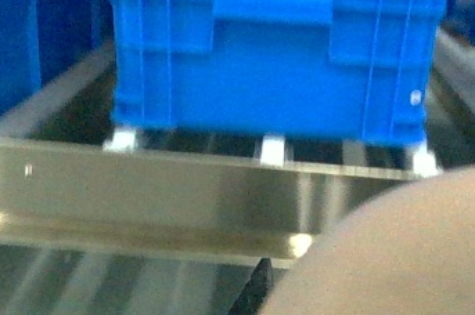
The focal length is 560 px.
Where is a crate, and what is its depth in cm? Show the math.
Location: (252, 32)
Endpoints: (115, 23), (432, 45)
Apparent span = sqrt((432 - 115)^2 + (45 - 23)^2) = 318 px
Physical span: about 28.8 cm
Depth = focal length * physical span / apparent span = 560 * 28.8 / 318 = 50.7 cm
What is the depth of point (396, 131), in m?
0.538
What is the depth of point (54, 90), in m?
0.585
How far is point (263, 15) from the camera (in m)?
0.475
